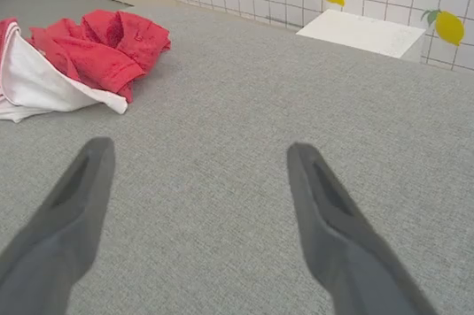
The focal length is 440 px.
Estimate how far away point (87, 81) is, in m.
0.411
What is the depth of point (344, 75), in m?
0.405
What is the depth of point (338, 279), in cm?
8.1
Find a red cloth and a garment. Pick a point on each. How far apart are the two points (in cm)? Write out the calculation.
Red cloth: pixel (103, 49), depth: about 39.9 cm
Garment: pixel (12, 88), depth: about 40.7 cm
Gap across the image: about 9.3 cm
Depth gap = 40.7 - 39.9 = 0.8 cm
Distance = sqrt(gap across the image^2 + depth gap^2) = sqrt(9.3^2 + 0.8^2) = 9.3 cm
